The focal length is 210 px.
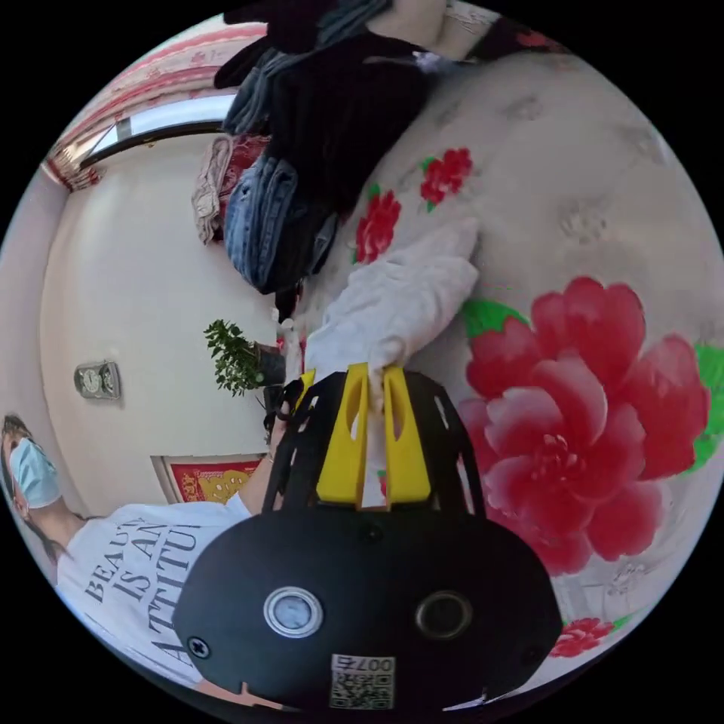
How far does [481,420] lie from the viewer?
0.500 ft

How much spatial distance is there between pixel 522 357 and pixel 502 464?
0.080 meters

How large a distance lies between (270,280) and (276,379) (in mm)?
575

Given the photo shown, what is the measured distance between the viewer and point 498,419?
13.9 cm

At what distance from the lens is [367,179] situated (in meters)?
0.330

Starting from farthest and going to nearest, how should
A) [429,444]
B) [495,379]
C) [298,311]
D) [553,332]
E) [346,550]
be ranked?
1. [298,311]
2. [495,379]
3. [553,332]
4. [429,444]
5. [346,550]

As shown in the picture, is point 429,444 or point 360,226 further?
point 360,226

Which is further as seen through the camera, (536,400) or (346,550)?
(536,400)

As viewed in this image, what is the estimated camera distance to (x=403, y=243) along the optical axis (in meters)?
0.247

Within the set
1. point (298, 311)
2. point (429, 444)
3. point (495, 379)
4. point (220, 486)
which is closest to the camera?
point (429, 444)

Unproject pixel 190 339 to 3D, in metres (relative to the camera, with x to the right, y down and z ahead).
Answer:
(-1.067, -0.187, 1.047)

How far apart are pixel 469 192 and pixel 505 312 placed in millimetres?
128

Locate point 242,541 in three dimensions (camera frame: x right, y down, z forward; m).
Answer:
(-0.032, 0.045, 0.040)

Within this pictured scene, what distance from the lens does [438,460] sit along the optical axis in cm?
6.8

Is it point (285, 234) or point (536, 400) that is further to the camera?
point (285, 234)

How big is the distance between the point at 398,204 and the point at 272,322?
1.217 meters

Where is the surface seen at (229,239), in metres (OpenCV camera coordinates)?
(-0.390, -0.379, 0.477)

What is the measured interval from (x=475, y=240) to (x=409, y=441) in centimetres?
17.3

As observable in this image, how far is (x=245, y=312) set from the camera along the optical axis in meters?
1.193

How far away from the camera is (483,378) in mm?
152

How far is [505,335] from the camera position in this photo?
0.443 feet

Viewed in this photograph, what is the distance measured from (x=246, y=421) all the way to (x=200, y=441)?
1.192 feet

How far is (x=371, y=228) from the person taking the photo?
12.57 inches
